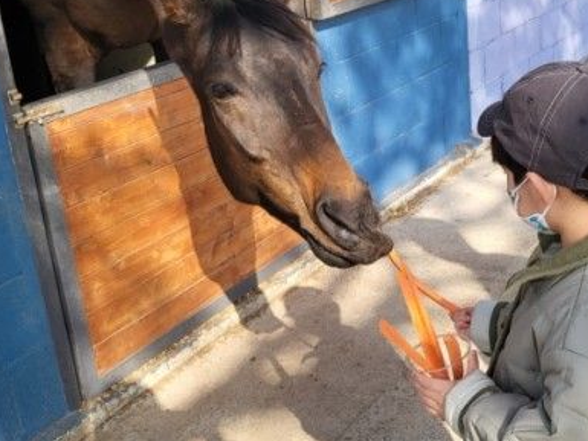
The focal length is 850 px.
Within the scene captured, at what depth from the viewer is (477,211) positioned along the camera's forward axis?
15.8 feet

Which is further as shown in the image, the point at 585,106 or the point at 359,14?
the point at 359,14

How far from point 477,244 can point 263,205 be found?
207 centimetres

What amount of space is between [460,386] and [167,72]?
2240 mm

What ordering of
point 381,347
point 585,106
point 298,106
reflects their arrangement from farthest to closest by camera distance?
point 381,347 → point 298,106 → point 585,106

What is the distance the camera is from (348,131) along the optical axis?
15.2ft

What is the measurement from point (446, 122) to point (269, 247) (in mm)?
2031

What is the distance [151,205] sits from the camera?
342 cm

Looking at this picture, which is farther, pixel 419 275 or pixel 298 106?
pixel 419 275

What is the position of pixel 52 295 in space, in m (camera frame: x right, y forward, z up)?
(-0.83, 3.01, -0.26)

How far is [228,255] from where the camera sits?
388 cm

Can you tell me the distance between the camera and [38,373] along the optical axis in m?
2.98

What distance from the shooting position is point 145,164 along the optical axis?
133 inches

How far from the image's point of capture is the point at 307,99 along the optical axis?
244 cm

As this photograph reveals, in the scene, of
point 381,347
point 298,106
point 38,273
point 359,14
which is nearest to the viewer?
point 298,106

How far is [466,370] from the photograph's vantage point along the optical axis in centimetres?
163

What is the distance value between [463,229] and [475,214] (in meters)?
0.24

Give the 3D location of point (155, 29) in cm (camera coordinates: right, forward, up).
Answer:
(-57, 354, 79)

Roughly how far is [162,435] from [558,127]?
6.93 feet

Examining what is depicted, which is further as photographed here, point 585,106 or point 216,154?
point 216,154

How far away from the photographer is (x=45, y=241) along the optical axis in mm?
2968

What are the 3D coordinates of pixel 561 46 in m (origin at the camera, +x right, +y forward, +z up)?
(2.40, 7.55, 1.57)

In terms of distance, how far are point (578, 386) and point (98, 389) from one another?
7.51 feet
